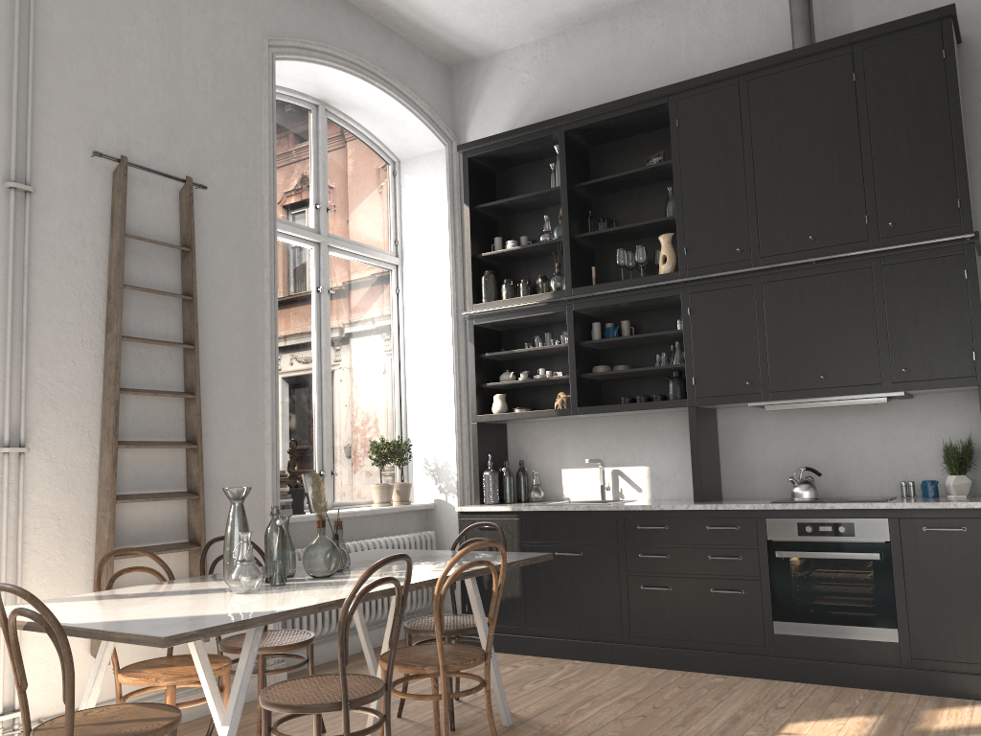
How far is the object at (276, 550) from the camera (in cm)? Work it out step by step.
Opposite edges: (276, 506), (277, 584)
Actual span ≈ 31.6 cm
Span in pixels = √((277 − 276)² + (584 − 506)²) = 78 px
Focal length ≈ 850 px
Depth = focal length × actual span / span in pixels = 850 × 31.6 / 78 = 344.4 cm
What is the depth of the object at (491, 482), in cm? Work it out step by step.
Opposite edges: (490, 455), (491, 504)
Actual span ≈ 34.7 cm
Span in pixels = √((491 − 490)² + (504 − 455)²) = 49 px
Depth = focal length × actual span / span in pixels = 850 × 34.7 / 49 = 601.9 cm
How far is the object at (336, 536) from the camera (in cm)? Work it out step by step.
Opposite edges: (338, 510), (349, 567)
Actual span ≈ 25.4 cm
Span in pixels = √((349 − 338)² + (567 − 510)²) = 58 px
Depth = focal length × actual span / span in pixels = 850 × 25.4 / 58 = 372.2 cm
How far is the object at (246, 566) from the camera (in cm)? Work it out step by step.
Opposite edges: (239, 532), (251, 592)
Actual span ≈ 22.5 cm
Span in pixels = √((251 − 239)² + (592 − 532)²) = 61 px
Depth = focal length × actual span / span in pixels = 850 × 22.5 / 61 = 313.5 cm
